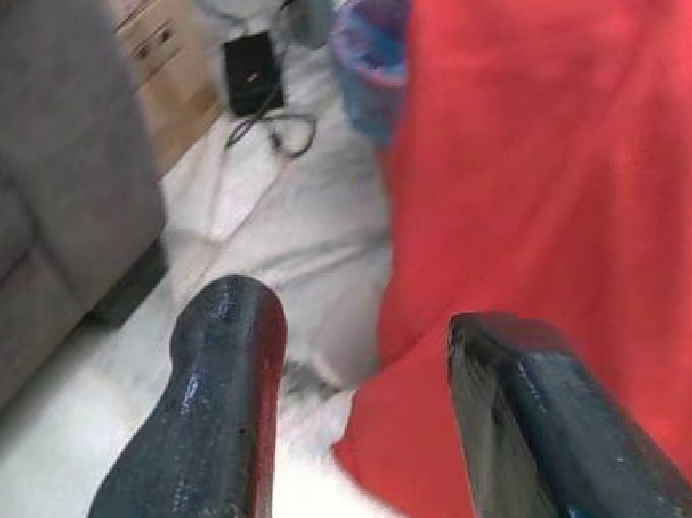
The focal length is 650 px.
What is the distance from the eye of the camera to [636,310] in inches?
15.09

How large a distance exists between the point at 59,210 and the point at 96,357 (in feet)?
0.740

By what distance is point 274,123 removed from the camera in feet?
3.560

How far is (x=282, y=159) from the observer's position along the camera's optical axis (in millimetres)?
1025

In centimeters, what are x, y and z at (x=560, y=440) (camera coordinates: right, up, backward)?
(2.1, -1.8, -6.5)

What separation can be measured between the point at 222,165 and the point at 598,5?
768 mm

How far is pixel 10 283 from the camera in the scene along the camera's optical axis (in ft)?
2.159

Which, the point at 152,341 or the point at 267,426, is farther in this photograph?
the point at 152,341

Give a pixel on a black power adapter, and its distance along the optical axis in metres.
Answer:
(253,69), 1.128 metres

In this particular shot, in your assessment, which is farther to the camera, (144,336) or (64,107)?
(144,336)

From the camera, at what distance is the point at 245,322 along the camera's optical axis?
0.284 feet

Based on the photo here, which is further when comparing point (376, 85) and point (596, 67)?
point (376, 85)

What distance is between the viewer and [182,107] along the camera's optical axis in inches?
40.83

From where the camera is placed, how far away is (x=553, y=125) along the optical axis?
0.372 m

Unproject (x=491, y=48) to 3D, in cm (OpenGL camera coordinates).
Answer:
(8.3, 12.0, -38.0)

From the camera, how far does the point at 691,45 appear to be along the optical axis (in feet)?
1.052

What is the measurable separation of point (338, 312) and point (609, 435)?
68.9 cm

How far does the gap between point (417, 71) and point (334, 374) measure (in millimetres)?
416
